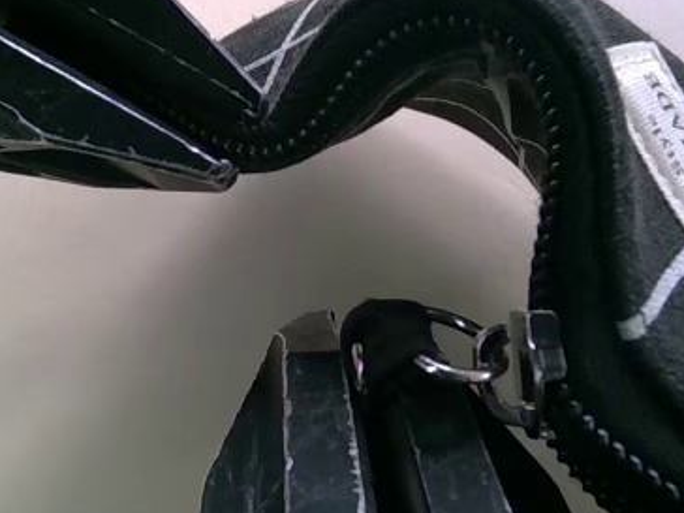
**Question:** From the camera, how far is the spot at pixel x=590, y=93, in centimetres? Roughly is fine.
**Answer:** Maybe 7 cm.

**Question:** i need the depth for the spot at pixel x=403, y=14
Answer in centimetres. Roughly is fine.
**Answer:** Maybe 8 cm.

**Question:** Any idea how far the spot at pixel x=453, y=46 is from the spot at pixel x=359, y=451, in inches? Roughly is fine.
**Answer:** Estimated: 2 in.

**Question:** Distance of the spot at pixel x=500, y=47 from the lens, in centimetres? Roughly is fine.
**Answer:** Maybe 8 cm.

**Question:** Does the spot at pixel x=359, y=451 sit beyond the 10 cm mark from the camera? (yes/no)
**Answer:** No

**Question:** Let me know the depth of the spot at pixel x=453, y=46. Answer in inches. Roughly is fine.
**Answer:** The depth is 3 in.

